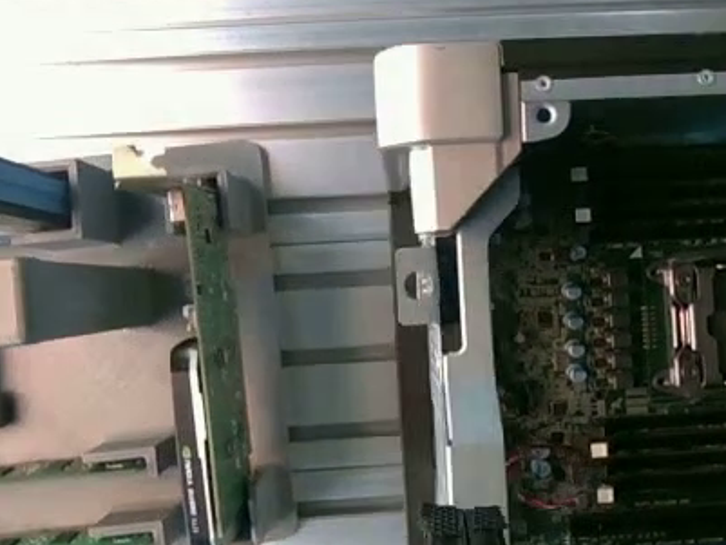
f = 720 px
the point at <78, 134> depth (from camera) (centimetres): 39.1
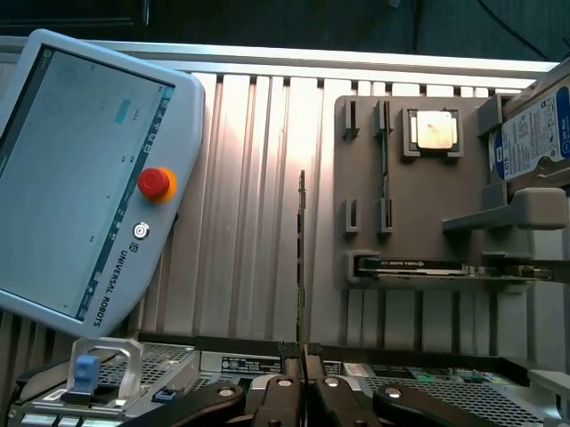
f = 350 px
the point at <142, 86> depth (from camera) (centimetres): 37.6
